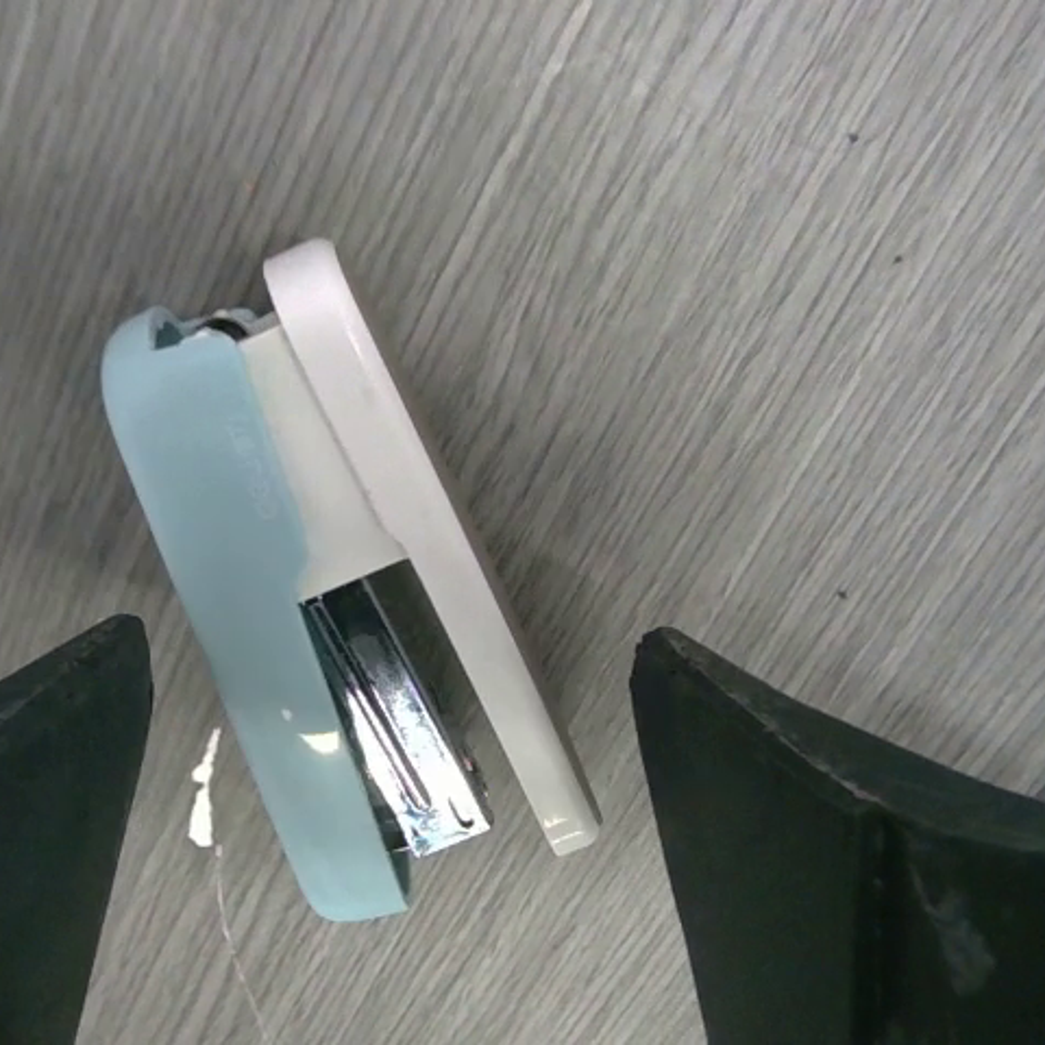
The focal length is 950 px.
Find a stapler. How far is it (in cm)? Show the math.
Position in the image: (347, 610)
Edge pixels: (204, 648), (472, 532)
Span in pixels = sqrt((472 - 204)**2 + (648 - 532)**2) = 292 px
Physical span ~ 4.1 cm
Distance from the camera = focal length * physical span / span in pixels = 950 * 4.1 / 292 = 13.3 cm
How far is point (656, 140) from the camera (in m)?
0.141
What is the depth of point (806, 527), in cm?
16.5
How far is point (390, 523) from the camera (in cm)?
12.9
